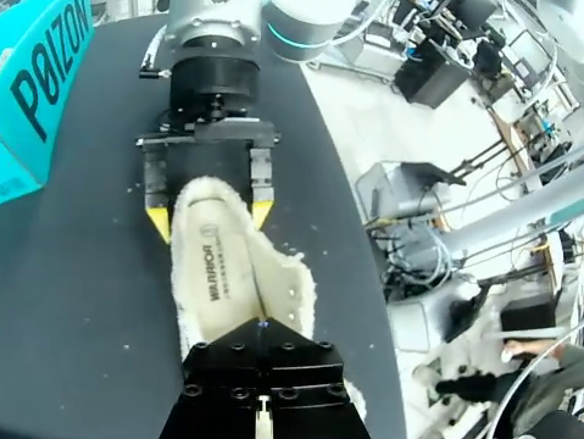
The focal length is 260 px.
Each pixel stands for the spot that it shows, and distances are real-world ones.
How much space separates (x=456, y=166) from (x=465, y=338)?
1.394 metres

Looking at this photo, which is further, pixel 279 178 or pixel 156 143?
pixel 279 178

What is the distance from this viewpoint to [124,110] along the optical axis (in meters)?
0.267

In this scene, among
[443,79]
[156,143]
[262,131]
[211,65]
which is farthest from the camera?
[443,79]

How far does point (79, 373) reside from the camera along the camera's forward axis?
0.154m

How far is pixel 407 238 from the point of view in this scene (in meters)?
1.004

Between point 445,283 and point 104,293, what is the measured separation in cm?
112.6

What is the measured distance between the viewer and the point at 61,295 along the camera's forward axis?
0.571 feet

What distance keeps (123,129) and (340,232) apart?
0.301 meters

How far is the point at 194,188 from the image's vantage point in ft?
0.715

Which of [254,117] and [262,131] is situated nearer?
[262,131]

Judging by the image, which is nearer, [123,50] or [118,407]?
[118,407]

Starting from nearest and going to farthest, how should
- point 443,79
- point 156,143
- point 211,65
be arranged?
point 211,65 < point 156,143 < point 443,79

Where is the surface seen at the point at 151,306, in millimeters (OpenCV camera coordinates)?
(-132, 83, 210)

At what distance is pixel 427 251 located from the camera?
36.04 inches

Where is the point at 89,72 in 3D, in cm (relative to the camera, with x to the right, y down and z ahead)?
(-31.2, -24.3, 26.5)

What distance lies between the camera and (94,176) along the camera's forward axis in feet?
0.743

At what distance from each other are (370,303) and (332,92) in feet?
5.318

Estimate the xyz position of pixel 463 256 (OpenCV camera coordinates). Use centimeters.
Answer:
(68.6, 13.7, 85.0)

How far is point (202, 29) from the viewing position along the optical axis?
149mm

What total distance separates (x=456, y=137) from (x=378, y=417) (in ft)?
8.713

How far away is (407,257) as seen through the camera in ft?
3.353

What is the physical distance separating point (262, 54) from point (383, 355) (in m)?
0.509
